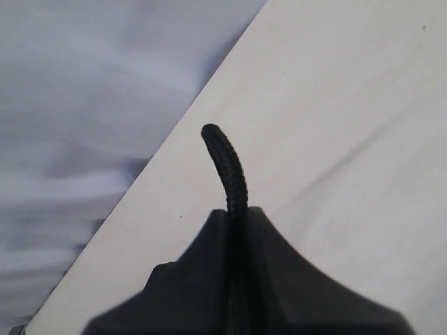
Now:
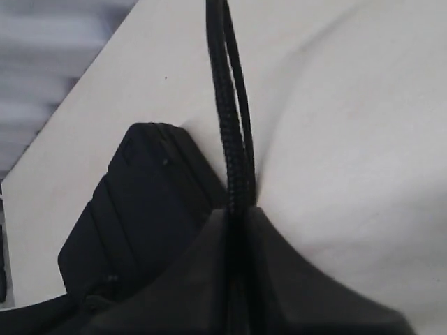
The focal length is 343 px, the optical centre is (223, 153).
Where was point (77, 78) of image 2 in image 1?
[102, 220]
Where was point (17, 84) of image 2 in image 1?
[50, 233]
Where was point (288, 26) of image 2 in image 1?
[274, 171]
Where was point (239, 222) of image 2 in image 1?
on the gripper
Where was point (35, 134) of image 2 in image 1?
[62, 275]
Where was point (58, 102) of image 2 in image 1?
[84, 244]
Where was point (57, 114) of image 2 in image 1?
[83, 254]
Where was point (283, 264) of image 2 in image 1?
on the gripper
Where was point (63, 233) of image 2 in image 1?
out of view
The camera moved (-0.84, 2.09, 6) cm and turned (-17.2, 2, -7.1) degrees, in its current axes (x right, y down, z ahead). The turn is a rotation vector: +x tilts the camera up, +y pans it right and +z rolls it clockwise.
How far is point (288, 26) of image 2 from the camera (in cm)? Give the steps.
In image 1: (274, 171)
Lens distortion: small
Without the rotation = (274, 171) rotated by (17.2, -2, 7.1) degrees = (267, 72)
Parallax in y = 72 - 26 = 46 px
Pixels from centre = 72 - 153 = -81 px
Depth = (focal length × move down - pixels from centre × move ahead) / parallax = (343 × 2.09 - (-81) × 6) / 46 = (716.87 - (-486)) / 46 = 1202.87 / 46 = 26.1 cm
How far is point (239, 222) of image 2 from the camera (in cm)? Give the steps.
In image 1: it moves with the camera, so can't triangulate
Estimated depth ≈ 11.1 cm
